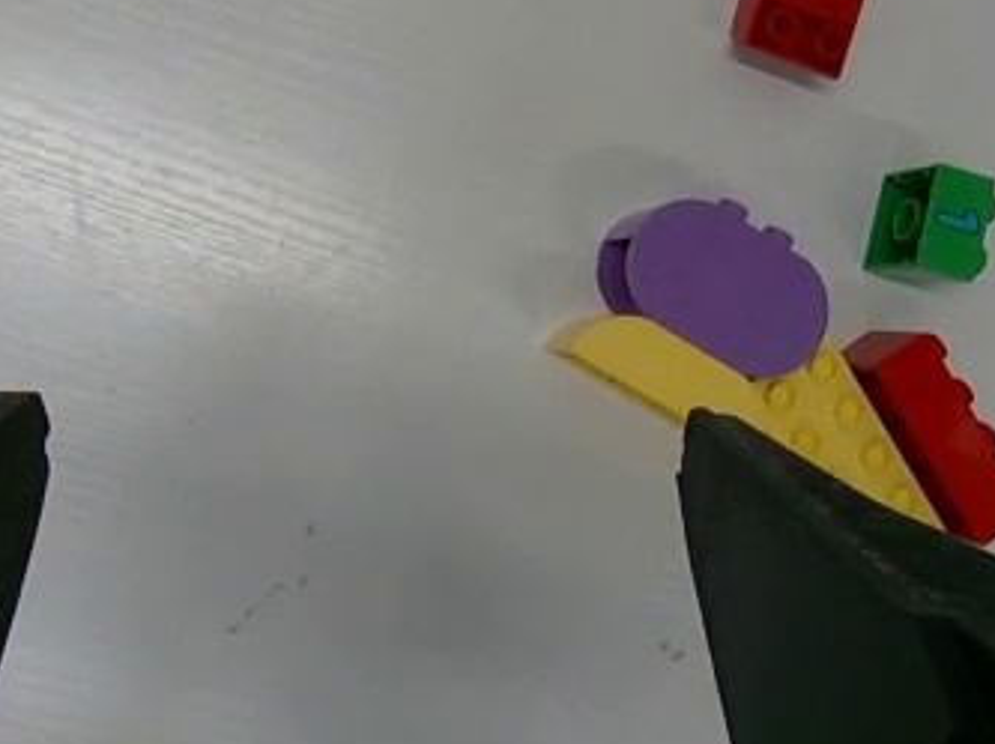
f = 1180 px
- sideways offset of the red brick near <942, 437> from fingertips: 6 inches to the right
- the yellow brick near <784, 410> along-axis distance ahead of gripper: 4 inches
- L/R of the small green brick near <930, 222> w.r.t. gripper: right
- the yellow brick near <784, 410> L/R of the jaws: right
